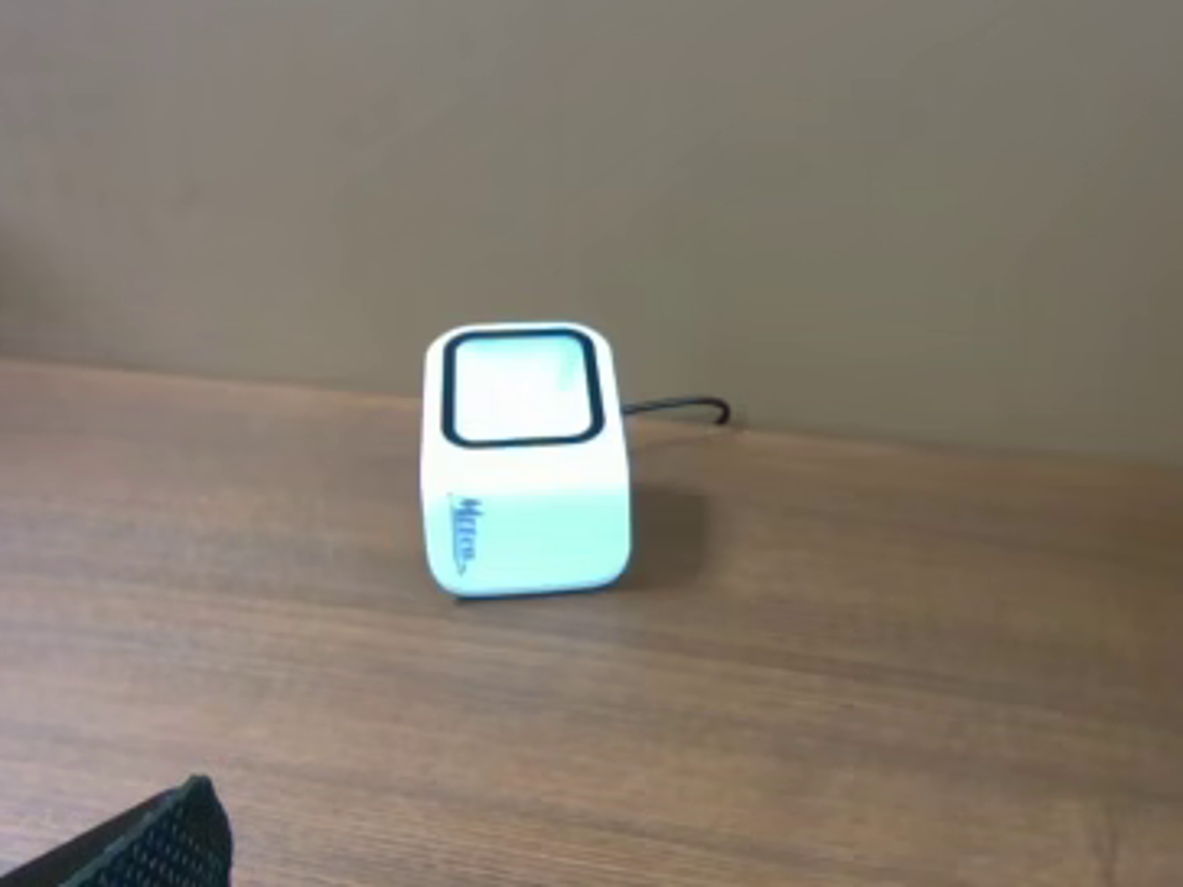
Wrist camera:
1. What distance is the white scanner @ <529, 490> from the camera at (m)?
0.453m.
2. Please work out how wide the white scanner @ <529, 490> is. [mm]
88mm.
